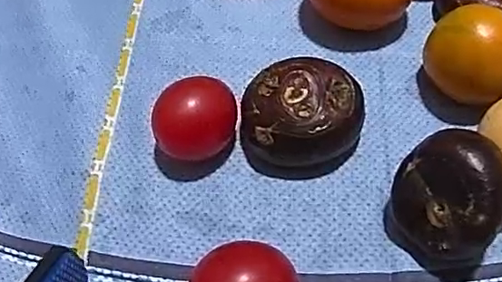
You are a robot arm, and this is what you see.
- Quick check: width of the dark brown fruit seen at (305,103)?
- Approximately 4.2 cm.
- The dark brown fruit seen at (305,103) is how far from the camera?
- Approximately 18.9 cm.
